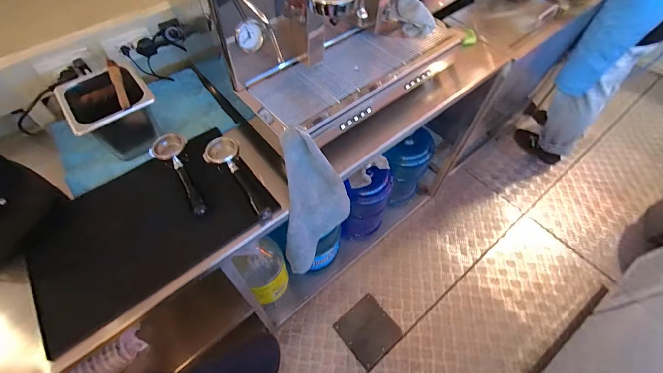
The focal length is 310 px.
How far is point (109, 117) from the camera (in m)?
0.632
